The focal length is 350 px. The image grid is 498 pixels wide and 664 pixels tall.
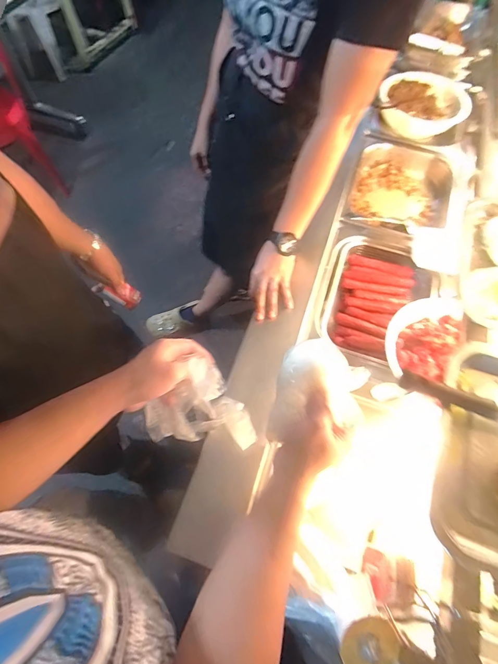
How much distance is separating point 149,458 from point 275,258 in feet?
3.15

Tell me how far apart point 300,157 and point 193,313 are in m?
0.92

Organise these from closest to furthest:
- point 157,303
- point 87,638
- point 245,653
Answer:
1. point 87,638
2. point 245,653
3. point 157,303

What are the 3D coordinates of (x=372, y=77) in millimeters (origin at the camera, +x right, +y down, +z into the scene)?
(185, -380, 522)

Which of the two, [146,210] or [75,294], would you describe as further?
[146,210]

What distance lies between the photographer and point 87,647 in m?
0.25

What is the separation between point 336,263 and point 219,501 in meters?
0.53

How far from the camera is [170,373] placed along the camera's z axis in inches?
16.80

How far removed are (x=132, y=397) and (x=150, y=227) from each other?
1.57 meters

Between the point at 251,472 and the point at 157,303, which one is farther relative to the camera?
the point at 157,303

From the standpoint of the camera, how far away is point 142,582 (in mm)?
389

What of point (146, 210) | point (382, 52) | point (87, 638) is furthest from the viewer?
point (146, 210)

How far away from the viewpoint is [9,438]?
0.38 metres

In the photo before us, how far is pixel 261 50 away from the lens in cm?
58.1

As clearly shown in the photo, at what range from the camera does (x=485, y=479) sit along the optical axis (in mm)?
331

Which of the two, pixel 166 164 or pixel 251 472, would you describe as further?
pixel 166 164

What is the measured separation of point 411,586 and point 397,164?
3.108 ft

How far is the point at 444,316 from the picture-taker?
64.8cm

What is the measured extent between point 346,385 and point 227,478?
25.1 centimetres

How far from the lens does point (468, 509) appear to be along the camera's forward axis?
32.2 centimetres

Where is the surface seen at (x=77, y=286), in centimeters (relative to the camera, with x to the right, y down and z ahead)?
(-26.4, -7.0, 53.9)

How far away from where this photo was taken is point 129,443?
1.30 metres

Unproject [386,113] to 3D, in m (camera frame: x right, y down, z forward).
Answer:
(0.382, -0.608, 0.973)
